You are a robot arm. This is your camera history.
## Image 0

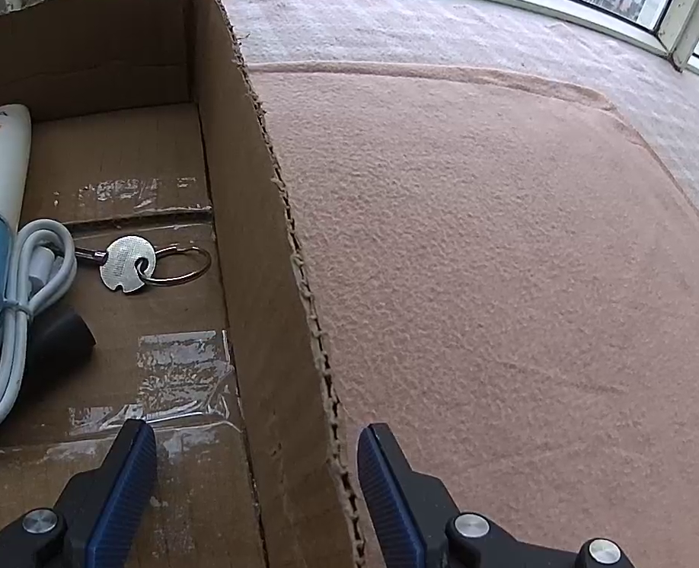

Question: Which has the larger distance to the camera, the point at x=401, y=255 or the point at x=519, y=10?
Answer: The point at x=519, y=10

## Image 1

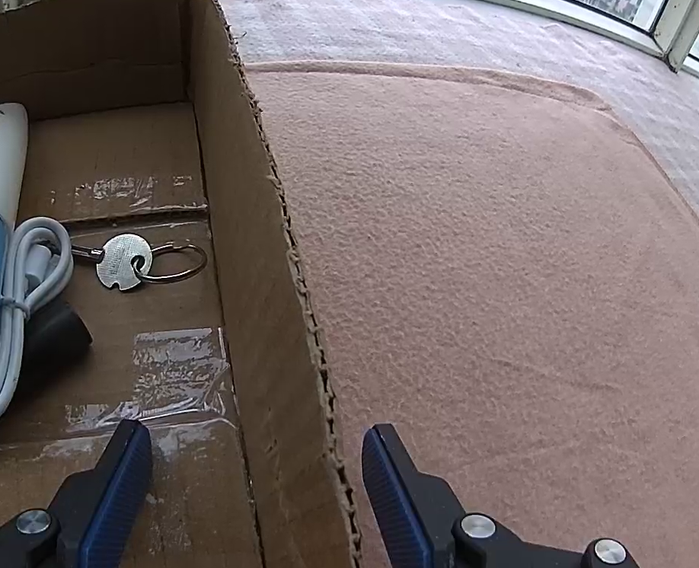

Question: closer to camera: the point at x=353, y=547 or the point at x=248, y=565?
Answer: The point at x=353, y=547

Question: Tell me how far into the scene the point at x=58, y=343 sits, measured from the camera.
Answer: 0.119 metres

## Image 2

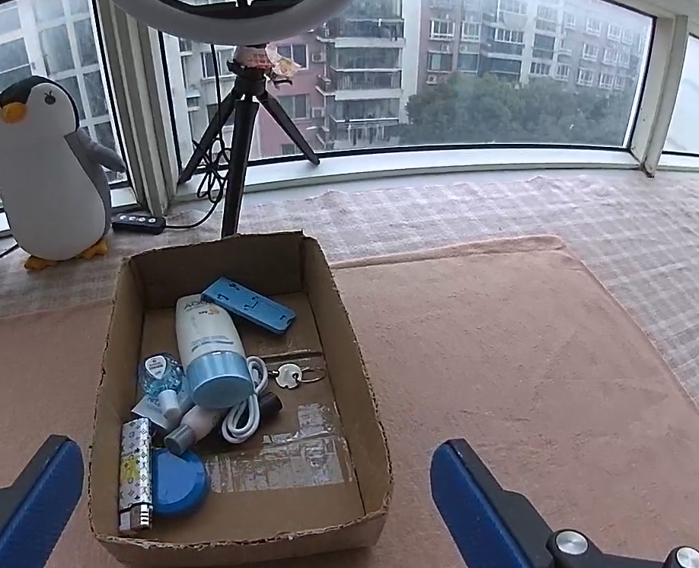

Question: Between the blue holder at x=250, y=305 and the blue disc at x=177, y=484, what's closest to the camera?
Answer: The blue disc

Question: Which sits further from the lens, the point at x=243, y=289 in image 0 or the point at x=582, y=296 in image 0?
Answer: The point at x=582, y=296 in image 0

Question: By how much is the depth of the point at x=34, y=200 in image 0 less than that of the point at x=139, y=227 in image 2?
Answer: 0.353 metres

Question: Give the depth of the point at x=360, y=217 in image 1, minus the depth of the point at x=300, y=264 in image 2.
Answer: -0.231 metres

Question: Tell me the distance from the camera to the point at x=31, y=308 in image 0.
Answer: 0.112 metres

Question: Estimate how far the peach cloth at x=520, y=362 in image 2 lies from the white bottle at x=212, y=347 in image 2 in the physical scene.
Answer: 0.256 metres

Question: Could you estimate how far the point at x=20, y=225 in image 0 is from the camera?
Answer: 0.150 metres

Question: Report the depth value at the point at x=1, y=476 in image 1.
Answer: 0.100 metres

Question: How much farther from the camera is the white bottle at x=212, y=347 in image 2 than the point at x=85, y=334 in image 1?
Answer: 0.191 metres

